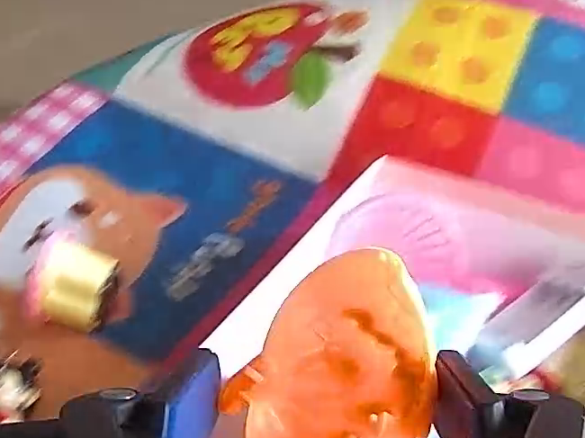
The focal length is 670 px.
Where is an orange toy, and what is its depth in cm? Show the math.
Pixel: (340, 388)
Edge pixels: (271, 324), (426, 436)
Size in the image = √((426 - 271)² + (436 - 324)²) = 191 px
Physical size ≈ 3.8 cm
Depth = focal length · physical size / size in the image = 670 · 3.8 / 191 = 13.3 cm
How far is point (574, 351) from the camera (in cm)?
33.4
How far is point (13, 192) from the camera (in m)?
0.466
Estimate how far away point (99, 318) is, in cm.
36.8
